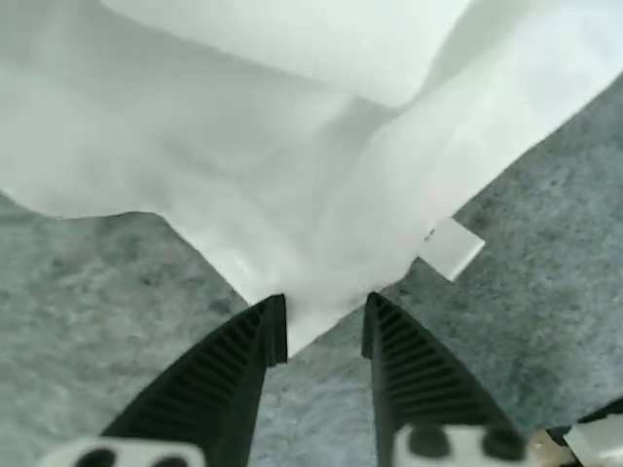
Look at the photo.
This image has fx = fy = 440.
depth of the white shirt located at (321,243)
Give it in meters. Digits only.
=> 0.144
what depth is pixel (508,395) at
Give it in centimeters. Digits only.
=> 18.9
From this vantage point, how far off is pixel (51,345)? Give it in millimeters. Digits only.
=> 156
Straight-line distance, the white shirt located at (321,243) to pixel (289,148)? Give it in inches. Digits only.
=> 1.3
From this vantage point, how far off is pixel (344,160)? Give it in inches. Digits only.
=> 5.2
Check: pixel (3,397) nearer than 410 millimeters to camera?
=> Yes.
